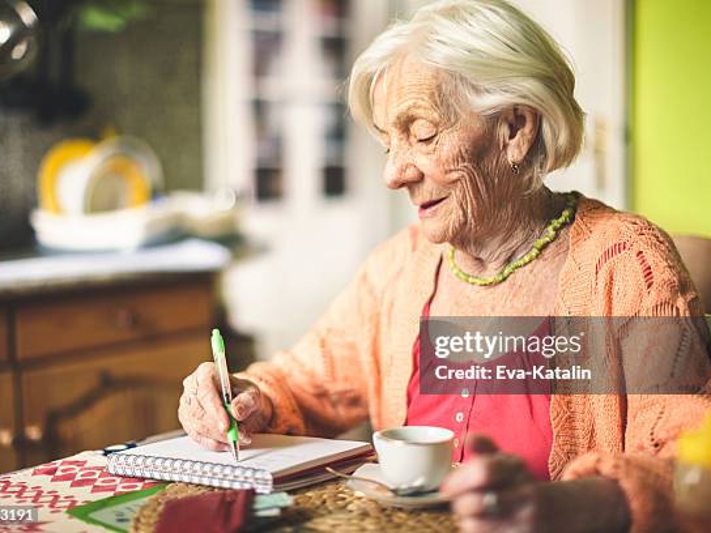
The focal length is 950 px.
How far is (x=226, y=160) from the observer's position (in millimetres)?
3844

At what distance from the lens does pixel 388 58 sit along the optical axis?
149 cm

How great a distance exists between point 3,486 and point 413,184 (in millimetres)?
732

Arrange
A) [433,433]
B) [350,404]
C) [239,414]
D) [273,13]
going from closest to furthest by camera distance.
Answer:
[433,433] → [239,414] → [350,404] → [273,13]

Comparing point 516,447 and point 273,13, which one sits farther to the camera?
point 273,13

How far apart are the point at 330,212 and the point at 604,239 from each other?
3.05 meters

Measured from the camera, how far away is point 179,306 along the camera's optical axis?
267cm

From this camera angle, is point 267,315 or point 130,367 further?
point 267,315

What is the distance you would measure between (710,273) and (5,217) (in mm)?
2114

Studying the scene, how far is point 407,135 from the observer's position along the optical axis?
149cm

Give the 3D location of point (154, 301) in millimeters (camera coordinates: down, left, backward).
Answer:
(95, 548, -2599)

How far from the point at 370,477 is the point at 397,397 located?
0.44 m

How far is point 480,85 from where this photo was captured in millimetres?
1427

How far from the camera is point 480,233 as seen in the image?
1.49 m

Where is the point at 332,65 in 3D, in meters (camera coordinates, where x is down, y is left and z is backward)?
(-0.92, 0.11, -4.39)

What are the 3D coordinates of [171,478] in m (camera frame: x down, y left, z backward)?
(0.27, 0.23, -1.19)

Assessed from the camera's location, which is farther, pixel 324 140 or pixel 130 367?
pixel 324 140

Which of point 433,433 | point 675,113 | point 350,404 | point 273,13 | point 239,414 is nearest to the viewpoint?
point 433,433

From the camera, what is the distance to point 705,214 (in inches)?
89.5

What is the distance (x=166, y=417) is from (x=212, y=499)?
5.40 feet

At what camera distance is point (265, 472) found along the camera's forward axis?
3.71 ft

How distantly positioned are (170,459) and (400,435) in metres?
0.30

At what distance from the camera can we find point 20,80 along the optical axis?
2843 millimetres
